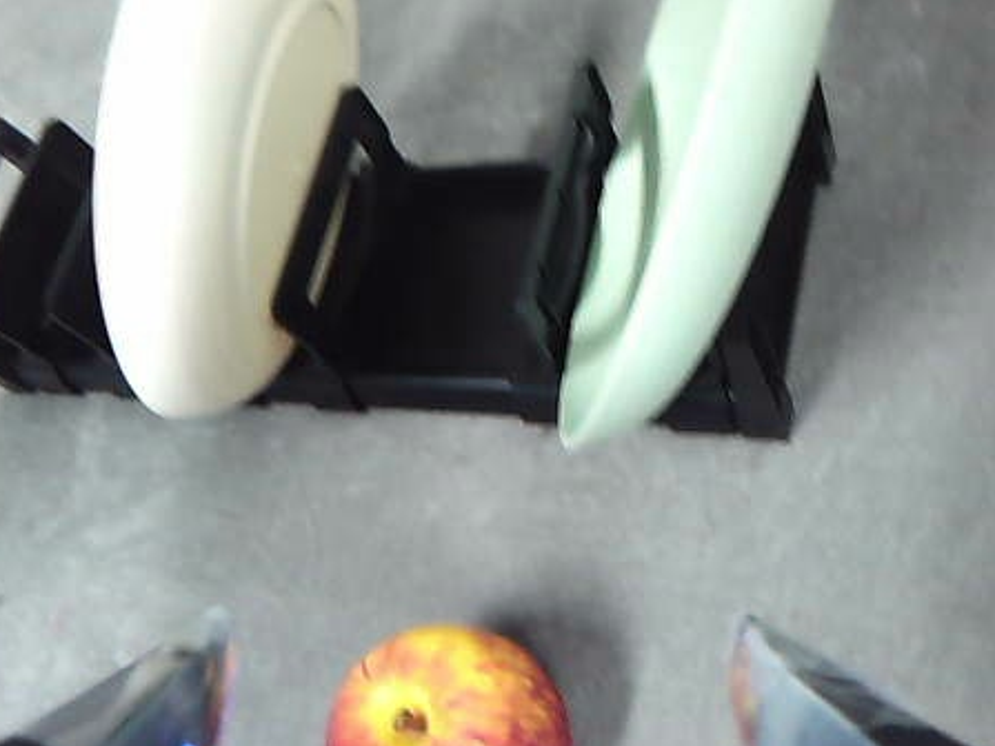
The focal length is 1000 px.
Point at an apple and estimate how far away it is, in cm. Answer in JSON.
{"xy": [449, 727], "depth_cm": 28.7}
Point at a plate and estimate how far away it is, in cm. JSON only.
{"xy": [232, 61], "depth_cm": 29.3}
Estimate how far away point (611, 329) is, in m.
0.37
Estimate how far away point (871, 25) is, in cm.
39.7
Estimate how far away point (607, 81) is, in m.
0.44
